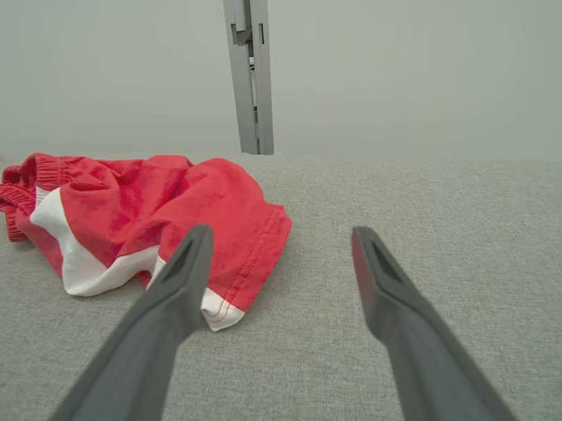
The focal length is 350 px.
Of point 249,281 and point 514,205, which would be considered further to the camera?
point 514,205

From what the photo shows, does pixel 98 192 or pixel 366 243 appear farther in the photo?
pixel 98 192

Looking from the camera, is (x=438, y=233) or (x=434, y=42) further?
(x=434, y=42)

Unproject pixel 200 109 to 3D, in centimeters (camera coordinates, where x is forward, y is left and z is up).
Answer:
(74.6, 17.2, 21.6)

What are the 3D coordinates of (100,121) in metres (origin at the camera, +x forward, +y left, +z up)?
(0.784, 0.410, 0.203)

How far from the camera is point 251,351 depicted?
0.212 m

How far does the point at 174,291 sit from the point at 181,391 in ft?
0.475

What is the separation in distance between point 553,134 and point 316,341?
733 millimetres

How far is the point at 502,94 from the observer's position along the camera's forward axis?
662mm

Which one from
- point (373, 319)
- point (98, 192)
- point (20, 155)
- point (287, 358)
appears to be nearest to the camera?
point (373, 319)

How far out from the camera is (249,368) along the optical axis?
8.04 inches

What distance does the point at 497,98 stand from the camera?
0.667m

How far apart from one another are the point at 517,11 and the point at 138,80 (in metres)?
0.719

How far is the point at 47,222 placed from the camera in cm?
24.1

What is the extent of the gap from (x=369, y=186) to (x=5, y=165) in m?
0.499

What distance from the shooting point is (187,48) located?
2.244 ft

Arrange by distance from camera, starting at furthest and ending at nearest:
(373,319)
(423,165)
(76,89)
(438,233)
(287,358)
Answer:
(76,89) > (423,165) > (438,233) > (287,358) > (373,319)

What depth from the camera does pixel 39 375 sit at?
20.4 cm

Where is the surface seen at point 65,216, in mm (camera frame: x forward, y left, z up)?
(234, 147, -4)

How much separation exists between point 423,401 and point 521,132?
79.4 centimetres

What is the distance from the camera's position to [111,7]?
657mm

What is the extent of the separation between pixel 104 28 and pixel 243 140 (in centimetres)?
35.2

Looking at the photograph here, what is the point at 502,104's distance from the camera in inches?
26.44
